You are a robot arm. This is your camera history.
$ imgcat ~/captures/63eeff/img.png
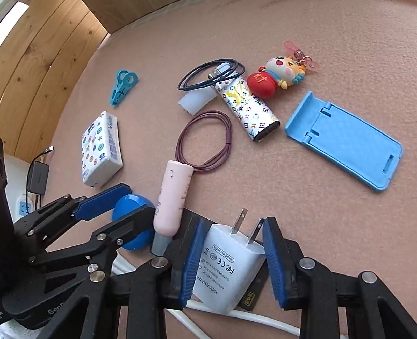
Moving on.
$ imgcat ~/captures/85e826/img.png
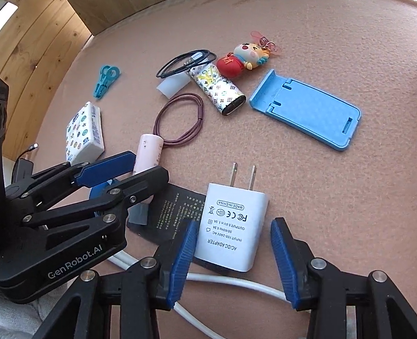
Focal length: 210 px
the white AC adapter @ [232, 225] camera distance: 0.11 m
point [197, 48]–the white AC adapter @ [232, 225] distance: 0.19 m
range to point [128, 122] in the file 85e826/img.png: 0.21 m
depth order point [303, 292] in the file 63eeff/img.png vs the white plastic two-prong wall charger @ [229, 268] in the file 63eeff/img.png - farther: the white plastic two-prong wall charger @ [229, 268] in the file 63eeff/img.png
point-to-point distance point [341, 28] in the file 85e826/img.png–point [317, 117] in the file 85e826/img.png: 0.11 m
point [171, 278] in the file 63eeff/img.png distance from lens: 0.07 m
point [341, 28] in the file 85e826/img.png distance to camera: 0.14 m
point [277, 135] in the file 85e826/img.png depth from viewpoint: 0.14 m
